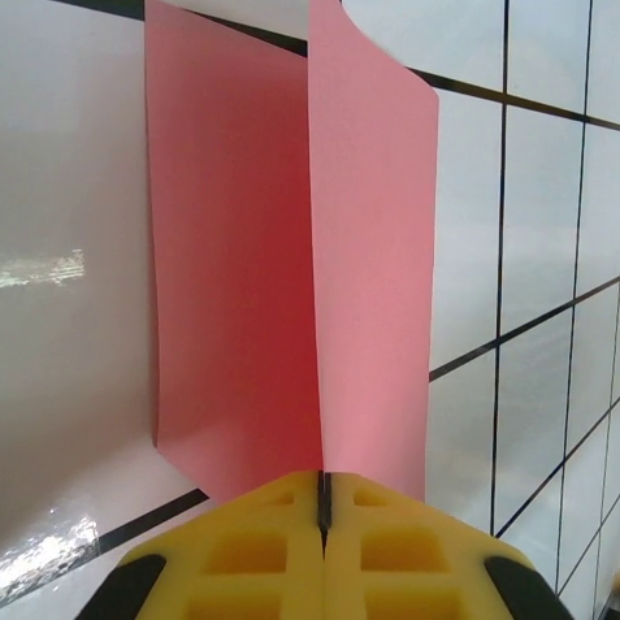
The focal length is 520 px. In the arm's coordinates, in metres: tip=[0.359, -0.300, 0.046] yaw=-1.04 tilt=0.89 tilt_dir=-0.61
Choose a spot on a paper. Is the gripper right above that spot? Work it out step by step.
Paper: at (242, 256)
Going straight down, the gripper lands at: (213, 449)
Error right in the picture ≈ 0.009 m
Error up in the picture ≈ 0.043 m
Picture right, in the arm's axes = (cos(yaw), sin(yaw)) = (cos(-1.04), sin(-1.04)) = (0.506, -0.862)
Picture up, in the arm's axes = (-sin(yaw), cos(yaw)) = (0.862, 0.506)
Move = error right * picture right + error up * picture up = 0.009 * (0.506, -0.862) + 0.043 * (0.862, 0.506) = (0.042, 0.014) m
New position = tip + move = (0.359, -0.300) + (0.042, 0.014) = (0.401, -0.286) m
Length of the move = sqrt(0.042^2 + 0.014^2) = 0.044 m
Lined up (within 0.02 m)? 0.044 >= 0.02, so no
